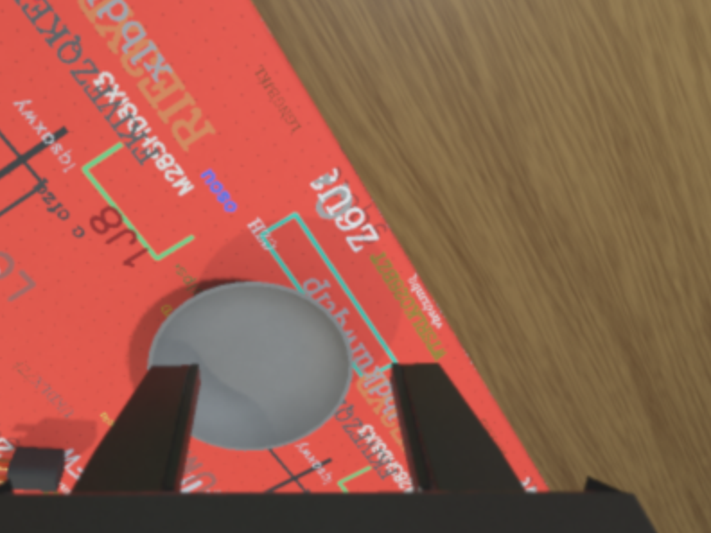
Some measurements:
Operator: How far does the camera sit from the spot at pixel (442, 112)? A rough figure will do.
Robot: 4 ft
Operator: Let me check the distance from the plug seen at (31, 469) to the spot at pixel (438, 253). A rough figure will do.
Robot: 4 ft
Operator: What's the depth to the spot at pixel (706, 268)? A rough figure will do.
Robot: 5 ft
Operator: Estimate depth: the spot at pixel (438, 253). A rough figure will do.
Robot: 5 ft
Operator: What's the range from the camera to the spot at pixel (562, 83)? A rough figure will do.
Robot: 4 ft
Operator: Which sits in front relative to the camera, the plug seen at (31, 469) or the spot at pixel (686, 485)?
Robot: the plug seen at (31, 469)
